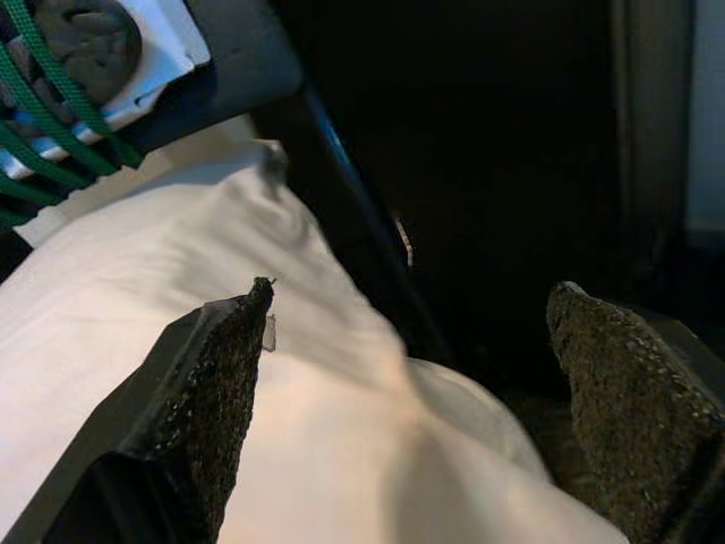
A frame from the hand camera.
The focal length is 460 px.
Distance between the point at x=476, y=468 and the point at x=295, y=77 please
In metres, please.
0.311 m
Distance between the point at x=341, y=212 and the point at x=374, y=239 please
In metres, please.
0.038 m
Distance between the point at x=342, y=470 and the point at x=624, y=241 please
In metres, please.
0.407 m
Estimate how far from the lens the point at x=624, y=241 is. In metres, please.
0.437 m
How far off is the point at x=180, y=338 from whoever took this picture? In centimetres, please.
7.6 cm
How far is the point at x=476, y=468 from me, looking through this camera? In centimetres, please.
14.7 cm
